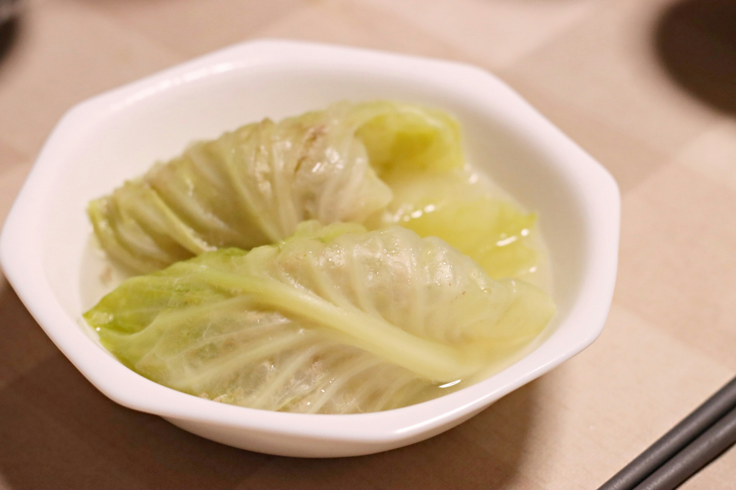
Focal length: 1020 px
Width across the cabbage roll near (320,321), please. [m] around 0.051 m
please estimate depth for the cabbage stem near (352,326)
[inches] around 10.4 in
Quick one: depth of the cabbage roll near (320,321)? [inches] around 10.4 in
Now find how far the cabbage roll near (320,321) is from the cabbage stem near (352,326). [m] around 0.008 m
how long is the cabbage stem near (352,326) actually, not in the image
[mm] around 76 mm
